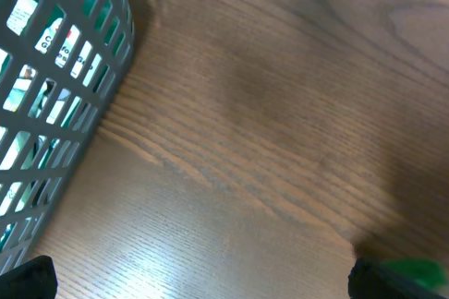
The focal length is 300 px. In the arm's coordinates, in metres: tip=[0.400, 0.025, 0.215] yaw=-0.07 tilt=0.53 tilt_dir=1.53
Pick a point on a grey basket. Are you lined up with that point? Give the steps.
Grey basket: pixel (4, 232)
Going straight down, the gripper lands at: (206, 214)
Offset right in the image ≈ -0.160 m
Offset up in the image ≈ -0.009 m
Image right, in the arm's axes = (cos(yaw), sin(yaw)) = (cos(-0.07), sin(-0.07)) = (0.998, -0.070)
Image up, in the arm's axes = (-sin(yaw), cos(yaw)) = (0.070, 0.998)
Move = offset right × image right + offset up × image up = -0.160 × (0.998, -0.070) + (-0.009) × (0.070, 0.998) = (-0.160, 0.002) m
Goal = tip + move = (0.400, 0.025) + (-0.160, 0.002) = (0.240, 0.027) m
Distance to move = √((-0.160)² + 0.002²) = 0.160 m
Lined up (within 0.02 m)? 0.160 ≥ 0.02, so no
